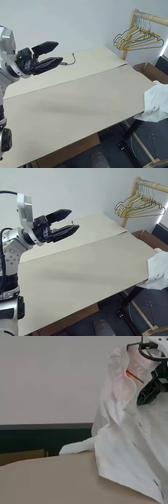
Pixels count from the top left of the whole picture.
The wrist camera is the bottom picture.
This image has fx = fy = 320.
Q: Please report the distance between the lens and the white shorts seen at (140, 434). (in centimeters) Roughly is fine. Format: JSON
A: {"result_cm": 62}
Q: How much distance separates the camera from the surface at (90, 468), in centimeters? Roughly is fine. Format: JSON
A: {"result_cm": 68}
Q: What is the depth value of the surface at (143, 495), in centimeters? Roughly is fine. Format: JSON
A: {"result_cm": 58}
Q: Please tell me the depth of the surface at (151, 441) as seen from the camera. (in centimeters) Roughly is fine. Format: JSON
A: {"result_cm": 62}
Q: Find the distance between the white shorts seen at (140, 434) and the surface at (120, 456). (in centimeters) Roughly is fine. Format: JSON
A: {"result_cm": 6}
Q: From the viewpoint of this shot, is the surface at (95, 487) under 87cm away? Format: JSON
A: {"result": true}
